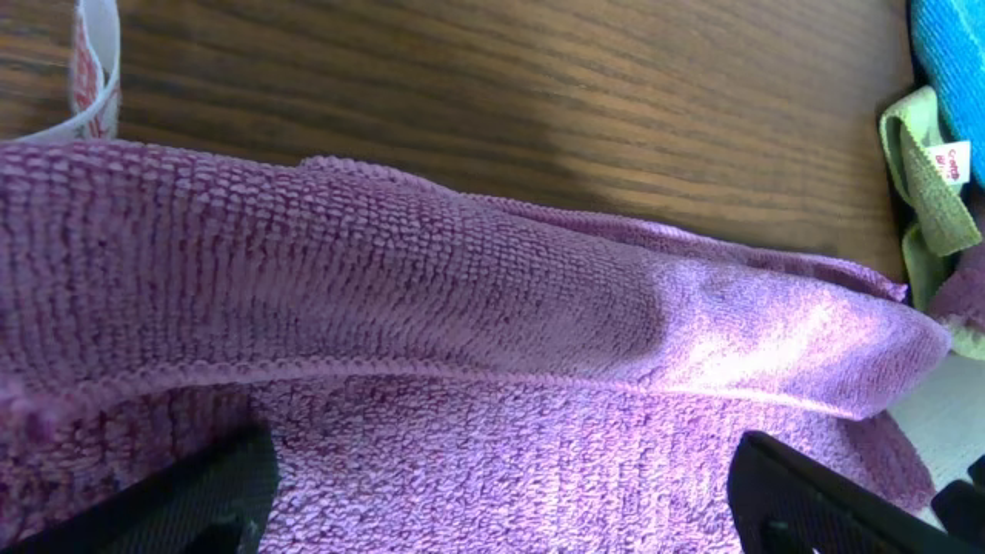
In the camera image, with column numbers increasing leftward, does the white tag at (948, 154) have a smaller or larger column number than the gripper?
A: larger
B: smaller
B
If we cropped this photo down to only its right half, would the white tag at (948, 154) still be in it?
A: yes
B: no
A
